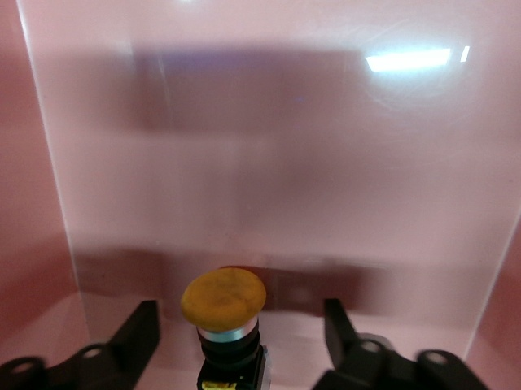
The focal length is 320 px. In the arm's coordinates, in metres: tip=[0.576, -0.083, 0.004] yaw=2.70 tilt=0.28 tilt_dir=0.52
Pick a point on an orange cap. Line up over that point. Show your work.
Orange cap: at (224, 296)
Where the gripper would land: (241, 310)
Gap right in the image ≈ -0.005 m
Gap up in the image ≈ 0.018 m
Image right, in the arm's axes = (cos(yaw), sin(yaw)) = (cos(2.70), sin(2.70)) = (-0.904, 0.427)
Image up, in the arm's axes = (-sin(yaw), cos(yaw)) = (-0.427, -0.904)
Move = gap right × image right + gap up × image up = -0.005 × (-0.904, 0.427) + 0.018 × (-0.427, -0.904) = (-0.003, -0.018) m
New position = tip + move = (0.576, -0.083) + (-0.003, -0.018) = (0.573, -0.101) m
Length of the move = √((-0.003)² + (-0.018)²) = 0.018 m
Lined up before the move (within 0.02 m)? 0.018 < 0.02, so yes
